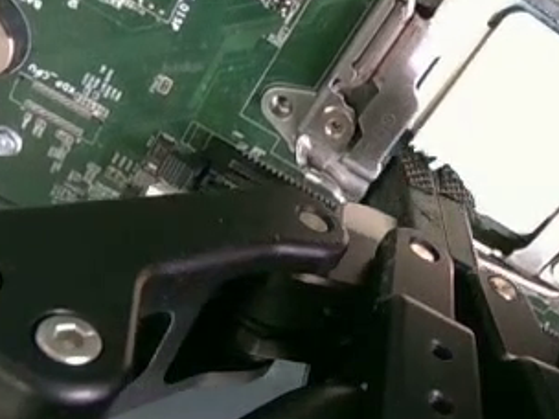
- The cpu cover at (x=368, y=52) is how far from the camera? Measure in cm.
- About 15.7 cm
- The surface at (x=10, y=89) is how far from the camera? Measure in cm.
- About 18.1 cm
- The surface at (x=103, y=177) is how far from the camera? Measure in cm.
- About 19.0 cm
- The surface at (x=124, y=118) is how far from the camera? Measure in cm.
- About 18.1 cm
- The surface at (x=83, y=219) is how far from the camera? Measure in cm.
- About 8.9 cm
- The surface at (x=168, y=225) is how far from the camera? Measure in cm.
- About 9.5 cm
